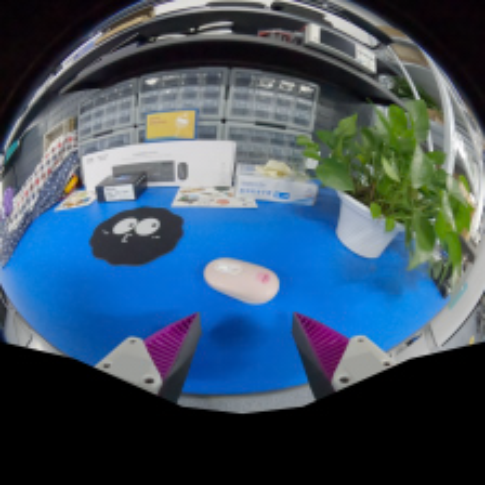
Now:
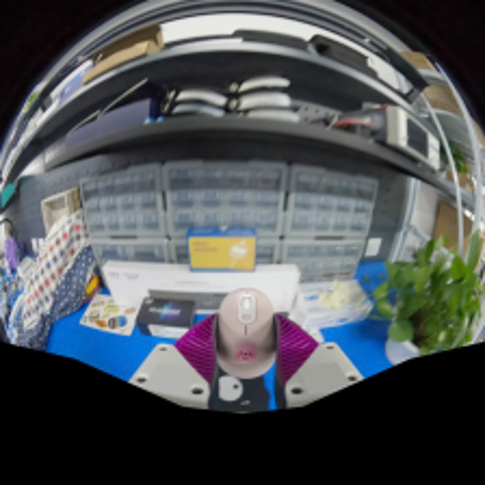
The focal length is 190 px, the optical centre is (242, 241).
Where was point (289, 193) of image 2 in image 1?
[229, 87]
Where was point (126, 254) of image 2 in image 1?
[103, 146]
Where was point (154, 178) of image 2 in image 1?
[132, 86]
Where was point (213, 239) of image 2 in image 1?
[164, 114]
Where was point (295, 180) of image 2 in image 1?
[234, 77]
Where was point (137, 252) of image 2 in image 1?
[111, 143]
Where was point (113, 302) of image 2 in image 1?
[85, 192]
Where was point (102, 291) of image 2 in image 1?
[79, 189]
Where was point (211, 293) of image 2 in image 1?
[159, 161]
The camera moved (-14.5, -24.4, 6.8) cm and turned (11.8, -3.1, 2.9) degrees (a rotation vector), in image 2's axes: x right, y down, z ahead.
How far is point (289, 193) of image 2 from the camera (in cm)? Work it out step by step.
Match in image 1: (229, 87)
Lens distortion: too large to triangulate
Estimated depth: about 43.1 cm
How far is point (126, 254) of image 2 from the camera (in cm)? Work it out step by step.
Match in image 1: (103, 146)
Lens distortion: too large to triangulate
Estimated depth: about 47.7 cm
